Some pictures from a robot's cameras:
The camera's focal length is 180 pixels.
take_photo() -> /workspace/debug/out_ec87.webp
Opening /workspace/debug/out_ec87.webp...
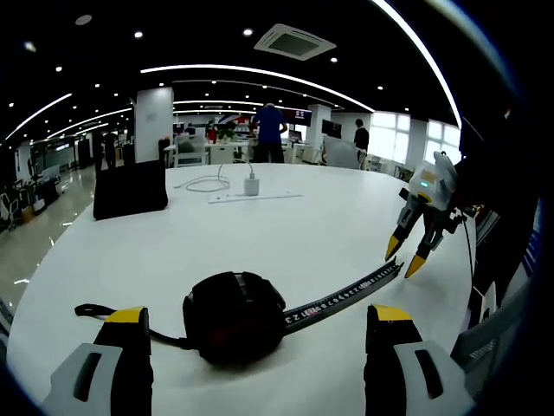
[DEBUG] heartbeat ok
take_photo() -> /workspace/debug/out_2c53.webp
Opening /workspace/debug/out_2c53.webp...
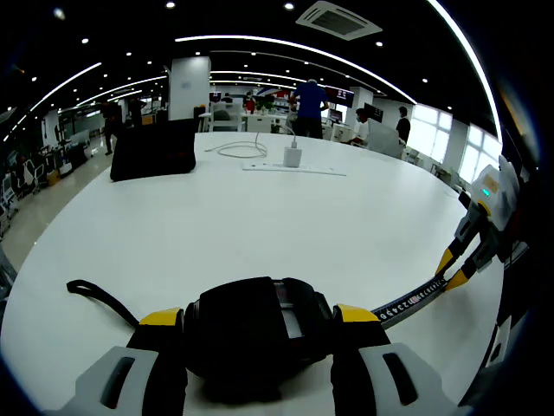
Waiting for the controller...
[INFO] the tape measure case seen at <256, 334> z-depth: 59 millimeters
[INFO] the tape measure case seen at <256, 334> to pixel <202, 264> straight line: 141 millimeters
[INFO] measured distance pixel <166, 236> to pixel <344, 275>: 223 millimeters
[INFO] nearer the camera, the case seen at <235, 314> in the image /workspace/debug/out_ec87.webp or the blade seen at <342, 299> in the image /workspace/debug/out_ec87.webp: the case
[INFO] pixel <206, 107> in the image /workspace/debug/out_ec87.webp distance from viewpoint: 5231 millimeters
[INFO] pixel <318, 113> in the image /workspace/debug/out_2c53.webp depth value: 2667 millimeters
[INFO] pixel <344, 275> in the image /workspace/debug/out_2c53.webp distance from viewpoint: 189 millimeters
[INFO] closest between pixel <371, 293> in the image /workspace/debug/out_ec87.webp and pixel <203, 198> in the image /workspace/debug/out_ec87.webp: pixel <371, 293> in the image /workspace/debug/out_ec87.webp
